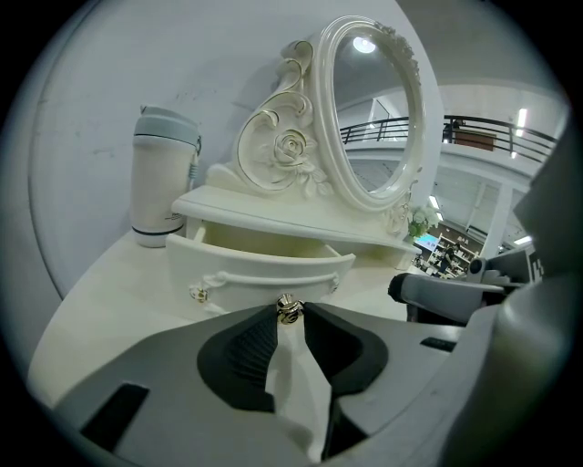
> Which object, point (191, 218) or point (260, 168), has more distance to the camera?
Point (260, 168).
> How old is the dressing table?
Can't tell from the photo
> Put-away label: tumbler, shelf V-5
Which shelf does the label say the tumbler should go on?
Shelf V-5
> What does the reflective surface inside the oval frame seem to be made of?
Mirrored glass
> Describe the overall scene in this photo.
A robot gripper is reaching toward a white, ornate dressing table with an oval mirror and an open drawer. A pale tumbler with a grey lid stands to the left against a plain wall. In the background there is a large indoor space with an upper level behind a dark railing.
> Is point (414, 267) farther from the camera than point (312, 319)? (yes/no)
Yes.
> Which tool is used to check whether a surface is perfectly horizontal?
A spirit level
